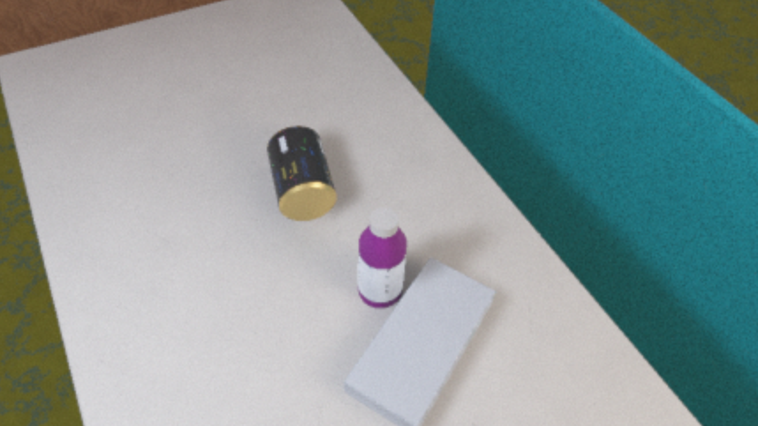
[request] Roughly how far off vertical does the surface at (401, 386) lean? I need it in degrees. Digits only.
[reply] 90
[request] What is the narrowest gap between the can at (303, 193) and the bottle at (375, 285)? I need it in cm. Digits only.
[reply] 9.6
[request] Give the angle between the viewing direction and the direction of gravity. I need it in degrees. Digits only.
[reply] 38
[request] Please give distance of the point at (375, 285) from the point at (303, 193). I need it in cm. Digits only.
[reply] 15.3
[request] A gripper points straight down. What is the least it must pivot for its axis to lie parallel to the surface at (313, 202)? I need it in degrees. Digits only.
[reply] 0
